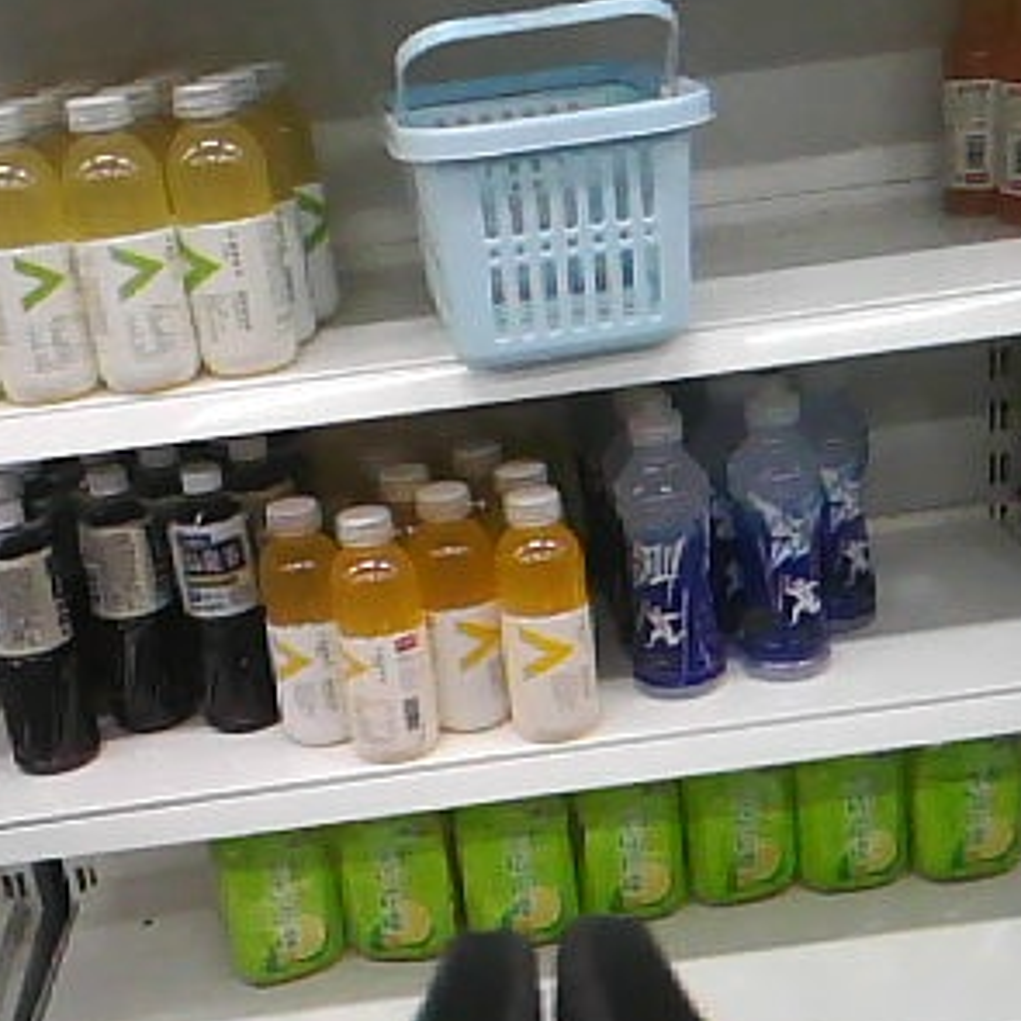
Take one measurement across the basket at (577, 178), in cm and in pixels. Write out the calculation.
Real span ≈ 17.0 cm
Edge pixels: (415, 205), (689, 161)
Apparent span = √((689 − 415)² + (205 − 161)²) = 278 px
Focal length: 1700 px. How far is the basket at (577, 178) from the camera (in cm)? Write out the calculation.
Distance from the camera = focal length × real span / apparent span = 1700 × 17.0 / 278 = 104.0 cm
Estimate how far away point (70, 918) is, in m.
1.58
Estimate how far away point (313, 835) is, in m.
1.39
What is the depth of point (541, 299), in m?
1.07
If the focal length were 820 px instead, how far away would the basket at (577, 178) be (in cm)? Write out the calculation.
Distance from the camera = focal length × real span / apparent span = 820 × 17.0 / 278 = 50.1 cm
